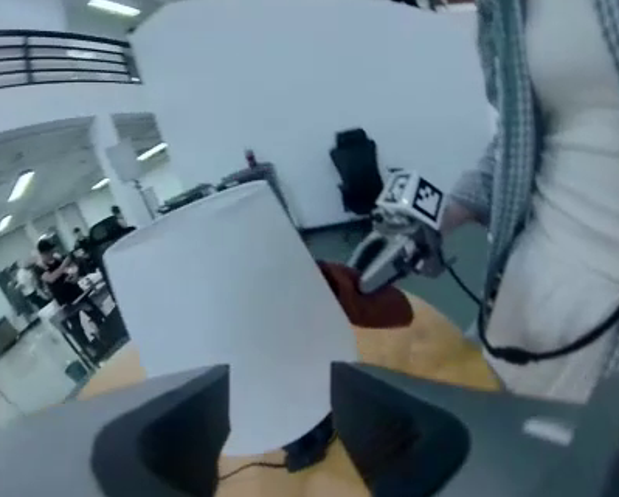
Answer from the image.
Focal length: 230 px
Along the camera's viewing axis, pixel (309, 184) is 7.8 feet out.
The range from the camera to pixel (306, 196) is 8.0 feet.
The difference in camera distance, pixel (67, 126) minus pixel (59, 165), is -2.5 feet.
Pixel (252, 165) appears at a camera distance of 7.1 feet.
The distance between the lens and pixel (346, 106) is 6.7 feet.
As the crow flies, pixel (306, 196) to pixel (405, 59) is 5.4 feet.
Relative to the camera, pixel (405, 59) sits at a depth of 5.8 feet.
